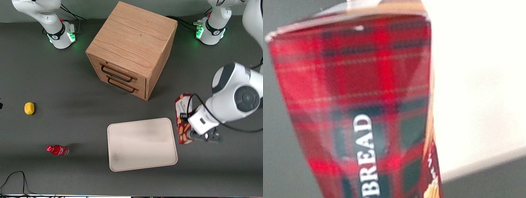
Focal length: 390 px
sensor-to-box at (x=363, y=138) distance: 9.4 centimeters
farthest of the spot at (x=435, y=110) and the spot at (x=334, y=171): the spot at (x=435, y=110)
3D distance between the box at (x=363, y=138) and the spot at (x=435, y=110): 32.3 centimeters
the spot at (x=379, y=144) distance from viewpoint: 9.5 centimeters
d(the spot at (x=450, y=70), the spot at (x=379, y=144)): 32.1 centimeters
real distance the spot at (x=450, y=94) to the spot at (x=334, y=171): 32.4 centimeters
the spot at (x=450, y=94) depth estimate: 41.2 centimeters
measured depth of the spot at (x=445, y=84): 40.9 centimeters
